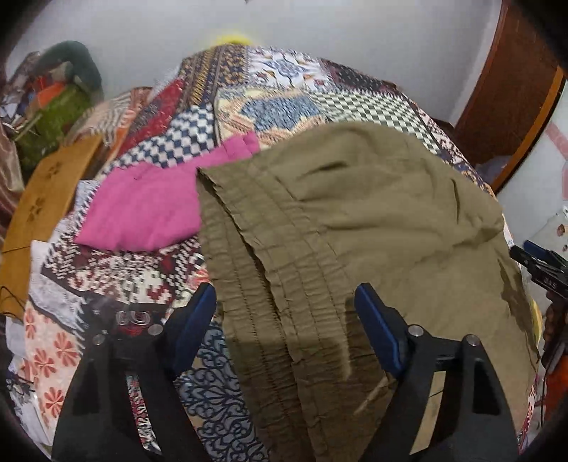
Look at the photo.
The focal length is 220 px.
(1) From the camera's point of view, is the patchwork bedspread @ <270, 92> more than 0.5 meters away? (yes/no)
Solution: No
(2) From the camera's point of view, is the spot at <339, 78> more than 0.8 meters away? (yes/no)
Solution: No
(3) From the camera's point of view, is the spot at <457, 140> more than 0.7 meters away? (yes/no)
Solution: Yes
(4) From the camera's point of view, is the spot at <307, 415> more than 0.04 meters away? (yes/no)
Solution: Yes
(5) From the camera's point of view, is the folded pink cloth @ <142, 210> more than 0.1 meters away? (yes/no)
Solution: Yes
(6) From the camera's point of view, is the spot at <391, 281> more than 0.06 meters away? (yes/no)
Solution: Yes
